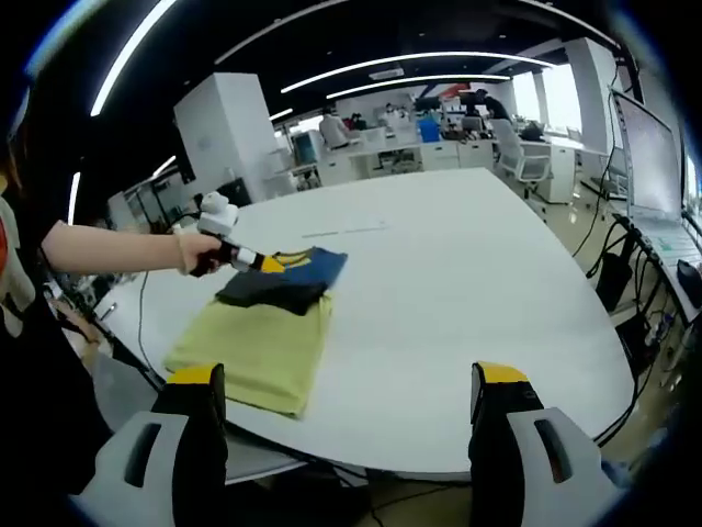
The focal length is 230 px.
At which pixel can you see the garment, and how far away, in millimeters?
(285, 284), 516 millimeters

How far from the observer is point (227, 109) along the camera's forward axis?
7.375ft

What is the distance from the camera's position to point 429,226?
0.590 metres

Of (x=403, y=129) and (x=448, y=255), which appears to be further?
(x=403, y=129)

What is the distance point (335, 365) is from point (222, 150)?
3.263m

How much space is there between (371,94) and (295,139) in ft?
14.001

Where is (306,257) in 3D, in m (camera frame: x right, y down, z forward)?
(-0.105, -0.019, 0.606)

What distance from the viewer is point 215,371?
8.9 centimetres

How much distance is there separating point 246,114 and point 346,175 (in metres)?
1.813

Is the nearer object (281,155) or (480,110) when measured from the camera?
(281,155)

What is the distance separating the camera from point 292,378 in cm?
31.0

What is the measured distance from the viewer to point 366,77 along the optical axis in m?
4.616

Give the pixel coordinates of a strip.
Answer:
(321, 234)

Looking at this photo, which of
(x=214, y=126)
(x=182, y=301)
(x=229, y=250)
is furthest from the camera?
(x=214, y=126)

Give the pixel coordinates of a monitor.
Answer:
(658, 121)

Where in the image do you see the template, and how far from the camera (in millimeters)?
(258, 346), 380 millimeters

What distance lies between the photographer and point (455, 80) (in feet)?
13.974

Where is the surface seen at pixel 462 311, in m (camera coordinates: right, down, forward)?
(0.185, 0.074, 0.334)

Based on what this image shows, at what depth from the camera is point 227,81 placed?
212.3 centimetres

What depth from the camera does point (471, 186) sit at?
30.58 inches

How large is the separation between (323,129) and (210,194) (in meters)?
4.111
